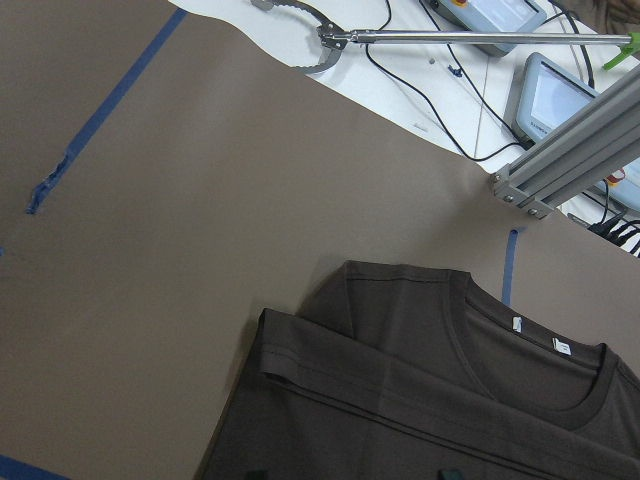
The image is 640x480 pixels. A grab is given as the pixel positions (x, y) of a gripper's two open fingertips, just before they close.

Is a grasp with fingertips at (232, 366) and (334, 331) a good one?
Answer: No

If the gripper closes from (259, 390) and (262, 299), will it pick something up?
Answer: Yes

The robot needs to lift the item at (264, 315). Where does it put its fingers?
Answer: [[271, 405], [299, 296]]

